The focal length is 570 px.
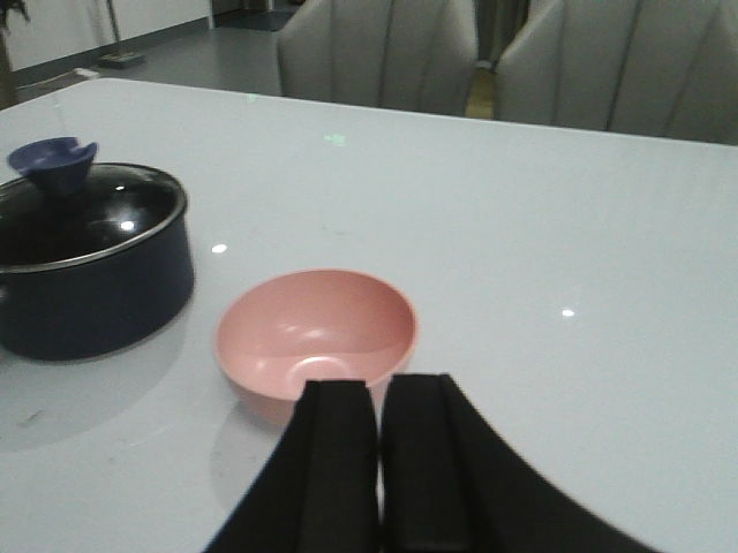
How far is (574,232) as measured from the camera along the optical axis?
0.60m

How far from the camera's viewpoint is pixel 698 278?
527 mm

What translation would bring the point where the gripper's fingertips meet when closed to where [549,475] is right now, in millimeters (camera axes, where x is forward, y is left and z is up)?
(231, -109, -97)

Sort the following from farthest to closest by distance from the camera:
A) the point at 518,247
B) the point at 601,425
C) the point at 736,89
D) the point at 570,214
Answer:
1. the point at 736,89
2. the point at 570,214
3. the point at 518,247
4. the point at 601,425

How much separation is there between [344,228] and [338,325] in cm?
19.2

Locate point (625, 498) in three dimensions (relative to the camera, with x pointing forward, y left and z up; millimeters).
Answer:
(334, -152, -137)

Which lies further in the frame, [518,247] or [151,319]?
[518,247]

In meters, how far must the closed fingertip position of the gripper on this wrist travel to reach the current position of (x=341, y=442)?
0.03

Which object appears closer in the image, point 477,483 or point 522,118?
point 477,483

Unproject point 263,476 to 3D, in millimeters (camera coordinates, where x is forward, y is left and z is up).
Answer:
(82, 15, -31)

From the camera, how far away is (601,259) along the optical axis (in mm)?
554

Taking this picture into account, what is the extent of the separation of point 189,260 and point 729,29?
3.577 feet

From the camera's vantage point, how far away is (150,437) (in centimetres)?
37.1

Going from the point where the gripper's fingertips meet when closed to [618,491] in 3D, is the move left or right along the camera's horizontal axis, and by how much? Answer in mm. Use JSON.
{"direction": "right", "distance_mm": 147}

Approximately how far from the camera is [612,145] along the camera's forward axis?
2.653 ft

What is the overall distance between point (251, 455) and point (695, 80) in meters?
1.13

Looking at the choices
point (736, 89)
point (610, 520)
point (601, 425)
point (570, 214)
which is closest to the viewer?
point (610, 520)

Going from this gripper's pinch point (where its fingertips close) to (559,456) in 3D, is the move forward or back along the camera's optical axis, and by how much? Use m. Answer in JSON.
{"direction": "forward", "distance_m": 0.242}

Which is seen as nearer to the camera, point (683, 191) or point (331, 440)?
point (331, 440)

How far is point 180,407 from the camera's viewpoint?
1.290ft

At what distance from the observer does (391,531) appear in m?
0.07

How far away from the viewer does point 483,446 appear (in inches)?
3.42

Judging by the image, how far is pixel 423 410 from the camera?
0.317 feet

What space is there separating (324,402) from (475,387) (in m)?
0.33

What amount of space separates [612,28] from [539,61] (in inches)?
6.45

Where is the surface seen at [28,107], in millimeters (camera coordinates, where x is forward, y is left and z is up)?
(951, 559, 259)

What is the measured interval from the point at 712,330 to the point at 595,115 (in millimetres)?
884
